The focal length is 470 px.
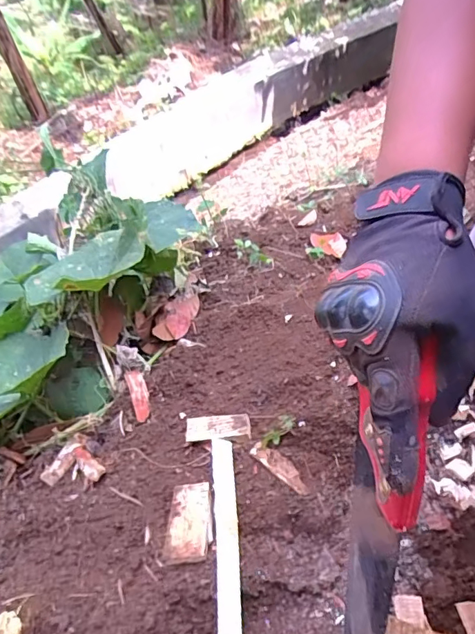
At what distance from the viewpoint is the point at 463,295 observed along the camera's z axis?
262 millimetres

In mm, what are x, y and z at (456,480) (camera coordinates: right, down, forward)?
(258, 193, 553)

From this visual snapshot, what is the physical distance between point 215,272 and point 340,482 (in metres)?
0.58

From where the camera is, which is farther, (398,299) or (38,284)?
(38,284)

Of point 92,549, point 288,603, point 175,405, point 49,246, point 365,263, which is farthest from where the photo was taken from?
point 49,246

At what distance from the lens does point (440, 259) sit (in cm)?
26.4

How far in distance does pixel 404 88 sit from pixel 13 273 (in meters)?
0.81

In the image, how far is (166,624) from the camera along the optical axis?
0.51 m

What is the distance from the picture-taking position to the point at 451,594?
0.49 metres

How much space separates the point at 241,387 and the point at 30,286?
1.289 ft

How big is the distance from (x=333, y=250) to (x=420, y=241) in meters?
0.75

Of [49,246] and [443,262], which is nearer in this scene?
[443,262]

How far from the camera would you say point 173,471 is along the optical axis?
630 millimetres

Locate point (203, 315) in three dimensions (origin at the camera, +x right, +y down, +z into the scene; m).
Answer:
(-0.061, -0.002, 0.829)

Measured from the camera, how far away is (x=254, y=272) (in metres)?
0.94

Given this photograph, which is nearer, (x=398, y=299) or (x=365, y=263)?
(x=398, y=299)

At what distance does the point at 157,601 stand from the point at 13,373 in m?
0.43

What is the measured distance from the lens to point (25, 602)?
0.56 m

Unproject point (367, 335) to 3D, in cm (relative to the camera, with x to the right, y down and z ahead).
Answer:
(7.2, 1.1, 26.0)

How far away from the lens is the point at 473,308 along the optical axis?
10.35 inches

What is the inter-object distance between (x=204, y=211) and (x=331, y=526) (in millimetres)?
1451

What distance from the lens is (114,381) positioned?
0.73m

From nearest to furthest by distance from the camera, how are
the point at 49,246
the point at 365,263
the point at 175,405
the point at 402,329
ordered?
the point at 402,329 → the point at 365,263 → the point at 175,405 → the point at 49,246
